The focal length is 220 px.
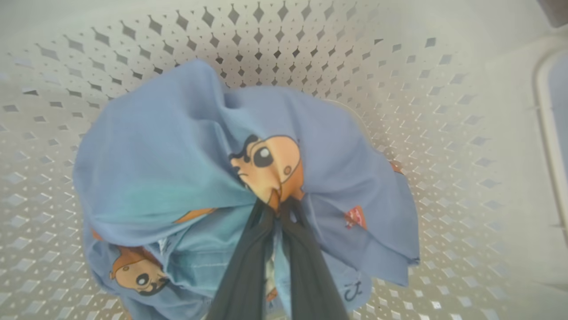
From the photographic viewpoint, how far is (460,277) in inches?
8.04

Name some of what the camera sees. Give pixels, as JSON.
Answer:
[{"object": "basket", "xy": [443, 134]}, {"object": "clothes", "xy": [178, 155]}]

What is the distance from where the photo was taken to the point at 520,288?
19.5 cm

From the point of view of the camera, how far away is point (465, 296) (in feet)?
0.666

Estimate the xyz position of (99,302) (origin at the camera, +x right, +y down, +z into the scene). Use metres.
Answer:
(-0.138, 0.112, 0.155)

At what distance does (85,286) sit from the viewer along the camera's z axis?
150 mm

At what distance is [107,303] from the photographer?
0.524ft

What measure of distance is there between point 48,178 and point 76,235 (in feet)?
0.159

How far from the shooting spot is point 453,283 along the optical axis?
0.672ft

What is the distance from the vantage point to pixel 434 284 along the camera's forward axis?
0.206 m

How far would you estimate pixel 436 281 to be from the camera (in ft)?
0.678

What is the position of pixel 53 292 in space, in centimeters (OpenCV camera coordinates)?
(-14.7, 8.9, 12.8)
